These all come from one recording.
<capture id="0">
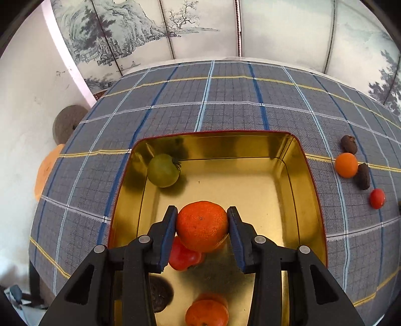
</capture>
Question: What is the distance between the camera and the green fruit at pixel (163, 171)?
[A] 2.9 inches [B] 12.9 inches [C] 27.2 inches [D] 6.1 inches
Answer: [D]

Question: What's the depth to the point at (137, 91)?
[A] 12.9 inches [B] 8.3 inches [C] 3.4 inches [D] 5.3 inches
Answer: [A]

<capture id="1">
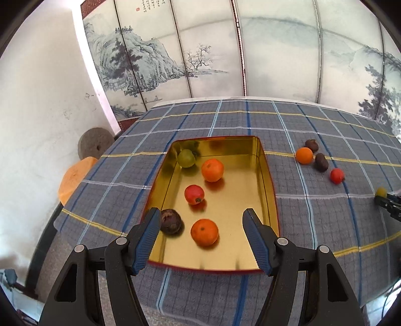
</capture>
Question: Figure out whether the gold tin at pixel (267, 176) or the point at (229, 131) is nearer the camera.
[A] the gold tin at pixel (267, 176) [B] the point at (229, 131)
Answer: [A]

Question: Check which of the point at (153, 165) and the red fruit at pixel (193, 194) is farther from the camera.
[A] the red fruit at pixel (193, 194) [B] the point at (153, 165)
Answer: [B]

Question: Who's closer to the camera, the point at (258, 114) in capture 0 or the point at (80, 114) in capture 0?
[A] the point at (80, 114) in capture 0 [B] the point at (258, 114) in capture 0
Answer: [B]

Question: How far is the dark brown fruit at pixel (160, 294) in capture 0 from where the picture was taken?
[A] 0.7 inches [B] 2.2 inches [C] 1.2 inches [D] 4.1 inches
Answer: [D]

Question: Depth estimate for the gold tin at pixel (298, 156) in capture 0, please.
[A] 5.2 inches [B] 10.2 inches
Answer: [A]

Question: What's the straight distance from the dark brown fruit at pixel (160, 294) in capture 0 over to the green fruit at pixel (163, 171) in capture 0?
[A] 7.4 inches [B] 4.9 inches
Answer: [B]

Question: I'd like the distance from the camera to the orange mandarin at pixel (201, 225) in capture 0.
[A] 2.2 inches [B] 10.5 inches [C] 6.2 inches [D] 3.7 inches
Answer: [D]

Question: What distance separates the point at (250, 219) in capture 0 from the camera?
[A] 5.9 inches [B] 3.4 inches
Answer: [A]

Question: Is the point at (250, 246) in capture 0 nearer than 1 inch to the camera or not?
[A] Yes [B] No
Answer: [B]

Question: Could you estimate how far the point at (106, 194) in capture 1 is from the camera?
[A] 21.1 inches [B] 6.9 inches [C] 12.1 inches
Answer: [C]

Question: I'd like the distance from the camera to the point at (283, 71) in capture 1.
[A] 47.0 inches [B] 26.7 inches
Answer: [B]

